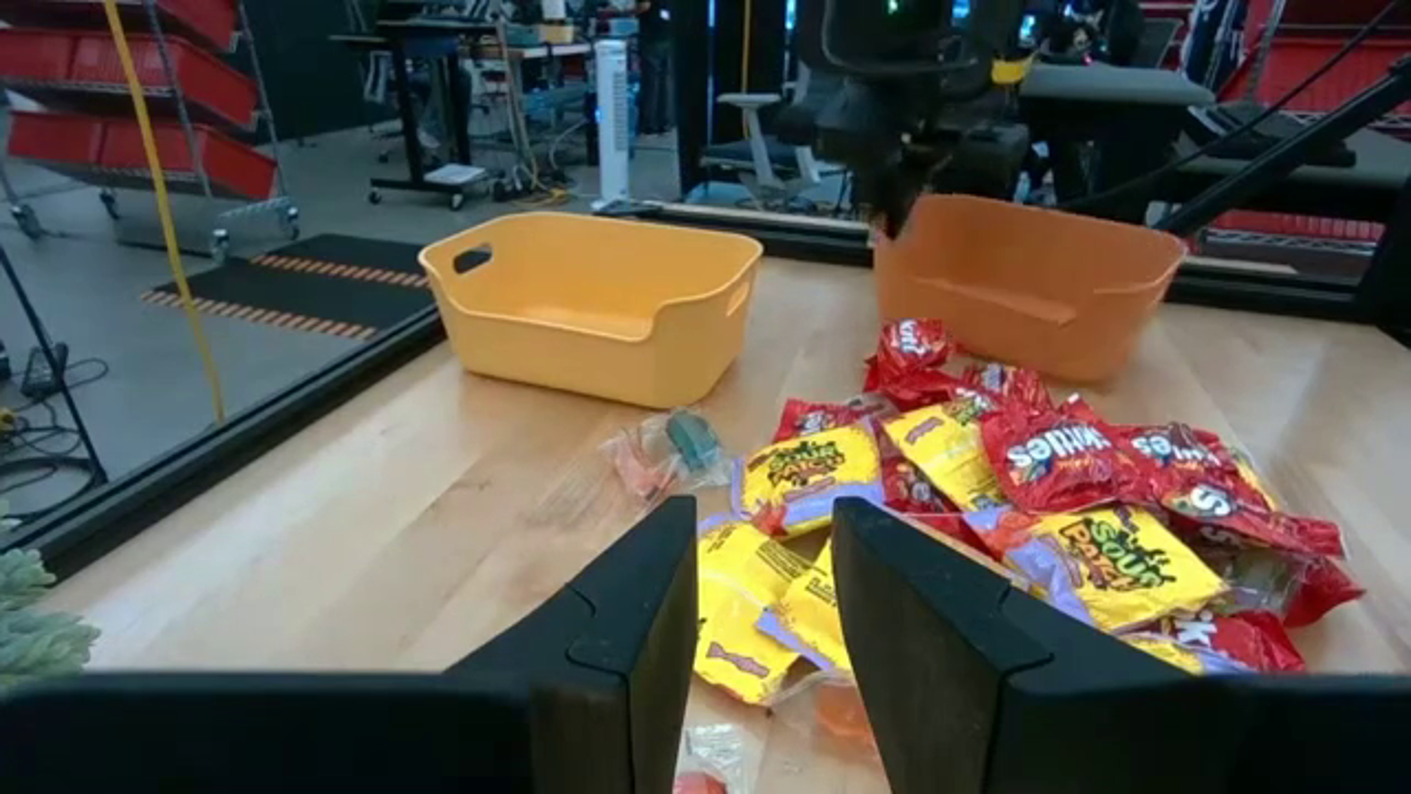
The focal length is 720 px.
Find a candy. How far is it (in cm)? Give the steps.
Location: (821, 466)
Edges: (735, 502), (878, 466)
Apparent span = sqrt((878 - 735)**2 + (502 - 466)**2) = 147 px
Real span ~ 7.3 cm
Depth = focal length * real span / apparent span = 720 * 7.3 / 147 = 35.8 cm
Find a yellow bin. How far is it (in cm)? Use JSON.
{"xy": [600, 309], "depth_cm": 56.3}
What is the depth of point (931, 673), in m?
0.074
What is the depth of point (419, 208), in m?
4.241
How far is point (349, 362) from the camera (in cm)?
46.5
